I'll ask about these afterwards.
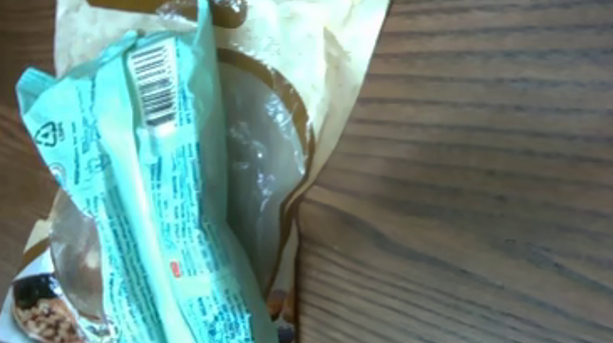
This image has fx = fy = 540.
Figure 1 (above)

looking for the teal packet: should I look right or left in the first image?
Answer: left
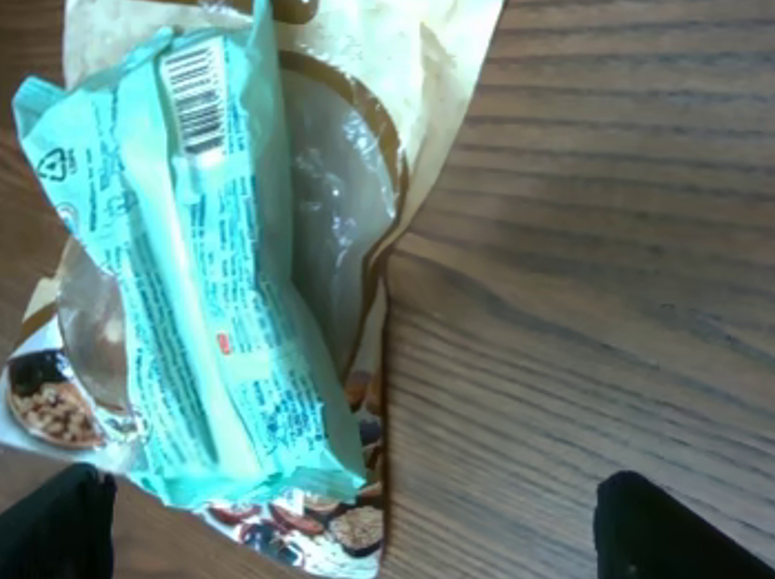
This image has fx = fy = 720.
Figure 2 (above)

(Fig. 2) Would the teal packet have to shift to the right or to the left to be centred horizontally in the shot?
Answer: right
